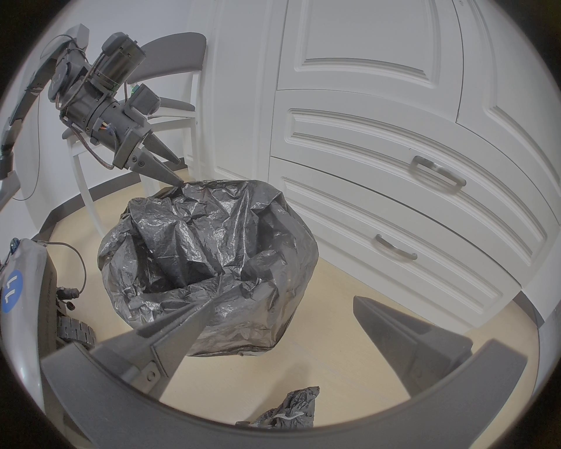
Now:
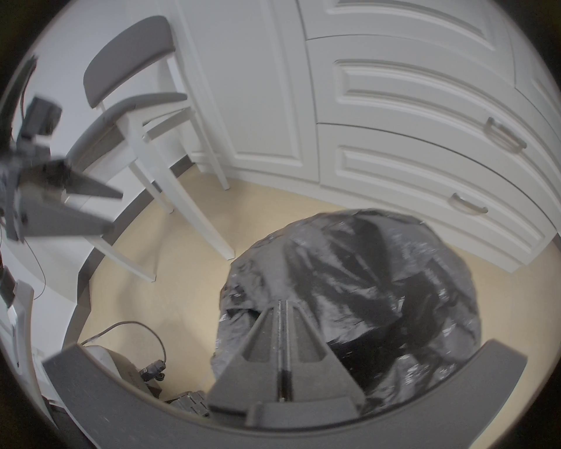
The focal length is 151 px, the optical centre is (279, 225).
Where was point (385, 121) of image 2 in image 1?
[316, 160]
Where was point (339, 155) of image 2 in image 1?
[282, 185]
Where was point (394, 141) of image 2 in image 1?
[322, 178]
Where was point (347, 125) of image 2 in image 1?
[289, 161]
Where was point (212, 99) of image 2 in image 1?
[212, 118]
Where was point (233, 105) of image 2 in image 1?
[223, 128]
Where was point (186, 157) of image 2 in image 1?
[182, 158]
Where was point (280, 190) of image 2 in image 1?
hidden
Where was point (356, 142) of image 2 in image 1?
[294, 176]
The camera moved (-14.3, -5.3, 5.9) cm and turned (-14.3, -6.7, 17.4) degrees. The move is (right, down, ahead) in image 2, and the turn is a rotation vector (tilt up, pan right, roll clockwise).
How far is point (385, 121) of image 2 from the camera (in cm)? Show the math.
In image 1: (316, 160)
Lens distortion: too large to triangulate
Estimated depth ≈ 22.0 cm
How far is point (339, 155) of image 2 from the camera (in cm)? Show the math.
In image 1: (282, 185)
Lens distortion: too large to triangulate
Estimated depth ≈ 33.8 cm
